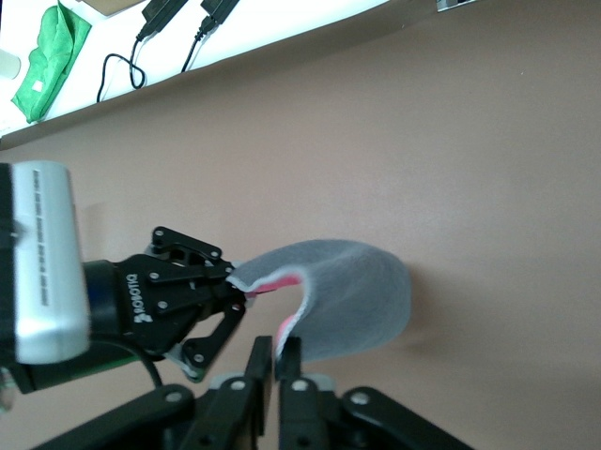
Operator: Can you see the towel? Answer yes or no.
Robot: Yes
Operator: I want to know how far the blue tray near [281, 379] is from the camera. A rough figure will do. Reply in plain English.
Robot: I don't see any blue tray in this image.
